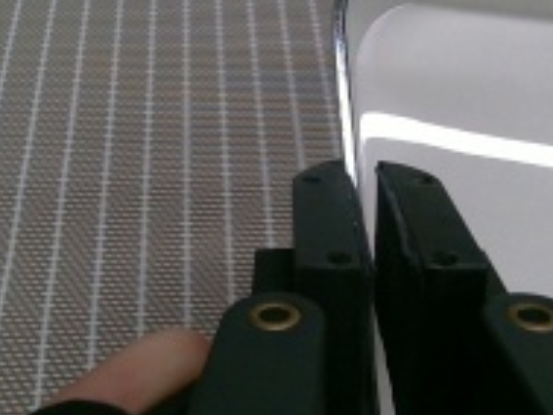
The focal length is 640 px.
1. Which is further into the scene, the spot at pixel x=299, y=10 or the spot at pixel x=144, y=112?
A. the spot at pixel x=144, y=112 B. the spot at pixel x=299, y=10
B
2. Looking at this photo, what's the depth of the spot at pixel x=121, y=56?
A. 19.9 inches B. 9.2 inches C. 43.0 inches
B
3. Can you tell how far the spot at pixel x=495, y=39 is from the camera?
A. 17.4 inches B. 37.4 inches C. 8.1 inches D. 3.8 inches
C
